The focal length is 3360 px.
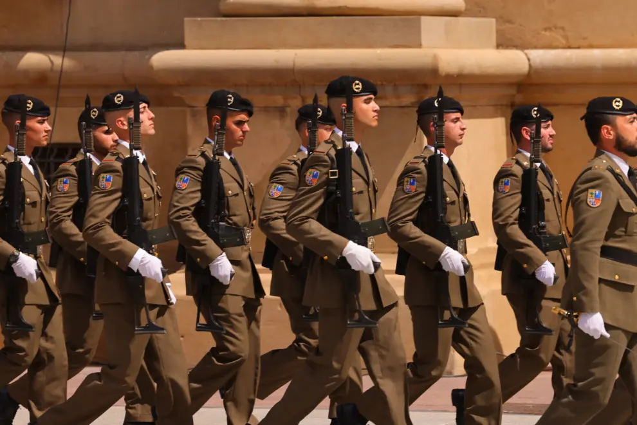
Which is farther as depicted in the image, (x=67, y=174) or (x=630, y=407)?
(x=67, y=174)

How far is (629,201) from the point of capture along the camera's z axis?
15.4 m

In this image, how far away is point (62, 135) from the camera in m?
24.9

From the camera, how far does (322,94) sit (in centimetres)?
2272

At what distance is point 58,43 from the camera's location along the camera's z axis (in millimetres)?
25062

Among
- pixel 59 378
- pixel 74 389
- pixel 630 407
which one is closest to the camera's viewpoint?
pixel 630 407

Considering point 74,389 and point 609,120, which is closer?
point 609,120

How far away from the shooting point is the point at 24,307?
60.3 ft

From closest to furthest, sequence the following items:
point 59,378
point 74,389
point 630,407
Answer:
point 630,407 < point 59,378 < point 74,389

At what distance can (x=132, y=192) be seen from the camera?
16.9 m

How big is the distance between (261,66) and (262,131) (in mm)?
528

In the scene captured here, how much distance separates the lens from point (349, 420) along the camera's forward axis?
1762 centimetres

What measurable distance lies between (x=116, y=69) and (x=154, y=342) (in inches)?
294

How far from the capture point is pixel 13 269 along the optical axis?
18.3 metres

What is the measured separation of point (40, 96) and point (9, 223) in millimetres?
6482

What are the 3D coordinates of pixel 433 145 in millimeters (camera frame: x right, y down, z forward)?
(619, -357, 17984)

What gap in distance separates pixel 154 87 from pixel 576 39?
3.10m

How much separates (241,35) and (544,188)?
475 centimetres

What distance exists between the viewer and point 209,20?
75.9 ft

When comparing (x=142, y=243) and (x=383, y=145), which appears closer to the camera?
(x=142, y=243)

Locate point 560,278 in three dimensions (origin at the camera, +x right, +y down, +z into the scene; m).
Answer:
(1.35, 0.37, 18.69)

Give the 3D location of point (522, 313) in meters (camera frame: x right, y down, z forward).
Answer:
(1.13, 0.56, 18.50)

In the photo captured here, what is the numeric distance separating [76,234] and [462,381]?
386cm
